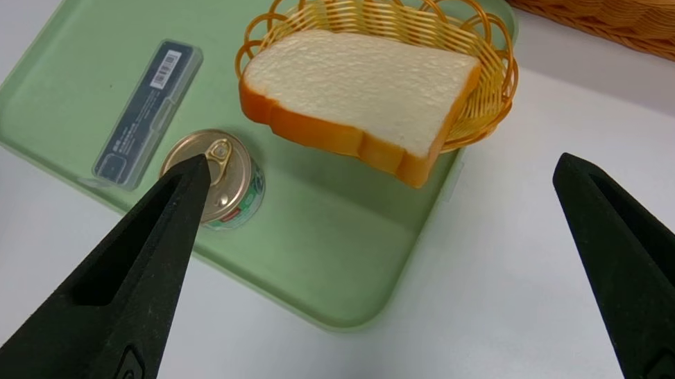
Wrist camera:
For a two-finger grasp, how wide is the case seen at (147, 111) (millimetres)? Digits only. 37
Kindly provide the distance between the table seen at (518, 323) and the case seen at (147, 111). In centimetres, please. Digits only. 30.5
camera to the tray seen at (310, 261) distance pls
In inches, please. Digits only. 12.1
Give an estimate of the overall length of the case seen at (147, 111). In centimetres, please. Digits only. 12.8
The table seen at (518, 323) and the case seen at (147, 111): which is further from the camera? case
